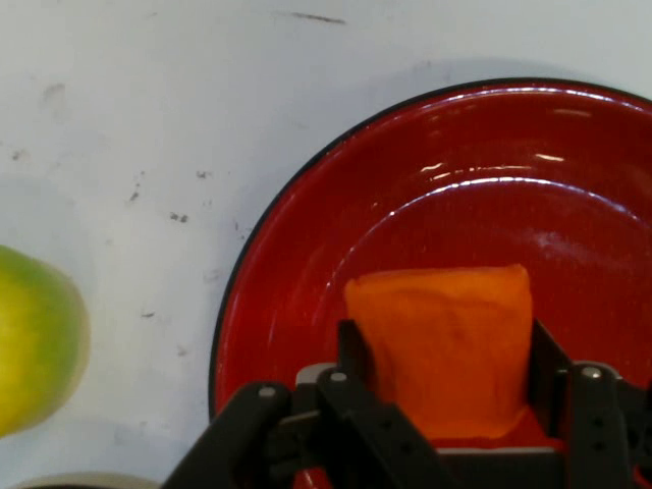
How far does the camera sit from the surface at (x=193, y=144) in cm? Answer in a sentence. It's 31.0 cm away.
The surface at (x=322, y=121): how much farther than the surface at (x=423, y=295) in cm? Answer in a sentence. Depth difference is 13.8 cm.
Along the viewing direction, how far away is the yellow-green fruit at (x=36, y=341) in cm? Tell me briefly. About 24.0 cm from the camera.
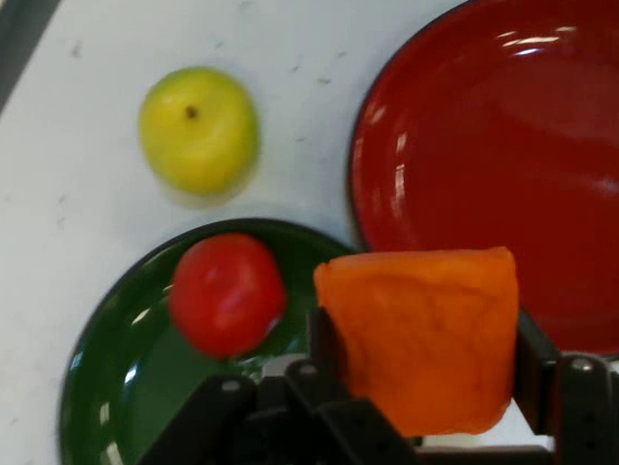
How far does the camera sit from the green plate at (x=119, y=403) in cm? Answer in a sentence. It's 42.8 cm away.
Along the viewing direction, how far away is the empty red plate at (x=515, y=149) in cm? Tell me briefly. About 43.5 cm from the camera.
